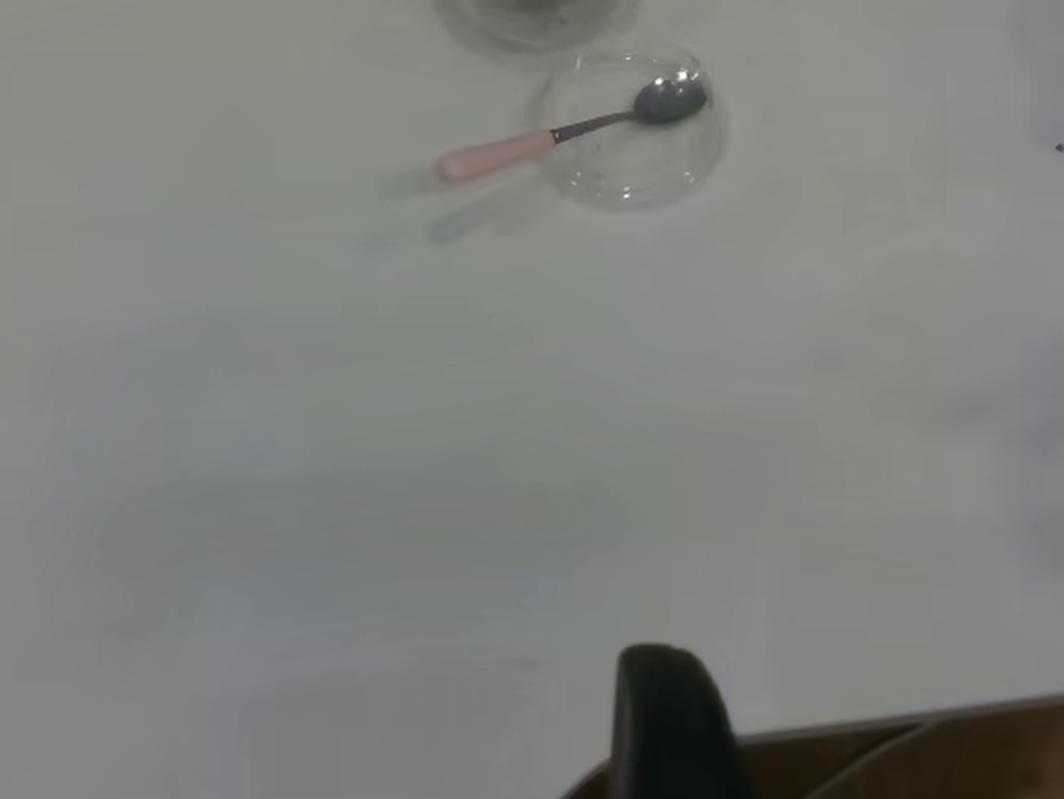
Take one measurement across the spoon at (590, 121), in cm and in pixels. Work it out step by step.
True size ~ 13.0 cm
Opposite edges: (438, 164), (705, 90)
Size in the image = sqrt((705 - 438)**2 + (164 - 90)**2) = 277 px
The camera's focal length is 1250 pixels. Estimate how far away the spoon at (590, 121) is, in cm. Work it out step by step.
Depth = focal length * true size / size in the image = 1250 * 13.0 / 277 = 58.7 cm
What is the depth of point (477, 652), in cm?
47.9
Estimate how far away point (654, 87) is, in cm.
58.8
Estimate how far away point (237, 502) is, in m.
0.51
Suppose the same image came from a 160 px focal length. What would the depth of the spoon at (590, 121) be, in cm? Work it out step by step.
Depth = focal length * true size / size in the image = 160 * 13.0 / 277 = 7.5 cm
